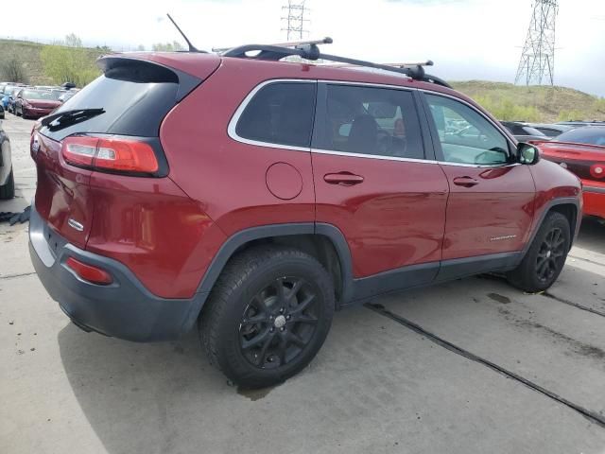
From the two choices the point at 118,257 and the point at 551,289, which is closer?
the point at 118,257

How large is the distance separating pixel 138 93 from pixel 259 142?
66cm

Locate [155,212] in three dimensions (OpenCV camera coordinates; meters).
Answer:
(-0.68, -0.07, 2.30)

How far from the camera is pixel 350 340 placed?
11.6 feet

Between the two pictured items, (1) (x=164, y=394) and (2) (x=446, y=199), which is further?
(2) (x=446, y=199)

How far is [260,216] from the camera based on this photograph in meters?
2.58

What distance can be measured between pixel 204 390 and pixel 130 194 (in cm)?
126

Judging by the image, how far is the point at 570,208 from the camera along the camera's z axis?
4.86m

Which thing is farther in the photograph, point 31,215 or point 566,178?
point 566,178

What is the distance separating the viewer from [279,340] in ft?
9.40

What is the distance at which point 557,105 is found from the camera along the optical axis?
58344 millimetres

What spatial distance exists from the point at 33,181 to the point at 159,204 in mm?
6729

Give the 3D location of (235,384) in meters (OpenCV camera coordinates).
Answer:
(-0.38, 0.90, 2.85)

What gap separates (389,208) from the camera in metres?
3.15

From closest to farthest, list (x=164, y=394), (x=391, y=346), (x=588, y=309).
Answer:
1. (x=164, y=394)
2. (x=391, y=346)
3. (x=588, y=309)

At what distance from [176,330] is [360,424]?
109 cm

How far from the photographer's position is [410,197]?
3.26m

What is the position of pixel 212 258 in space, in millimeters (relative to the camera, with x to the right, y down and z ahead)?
(-451, 158, 2482)

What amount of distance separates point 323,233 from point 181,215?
34.3 inches

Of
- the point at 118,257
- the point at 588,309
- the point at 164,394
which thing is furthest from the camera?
the point at 588,309

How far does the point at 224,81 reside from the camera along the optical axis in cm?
259

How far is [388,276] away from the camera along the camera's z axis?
336 cm

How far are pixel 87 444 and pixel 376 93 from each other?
8.53ft
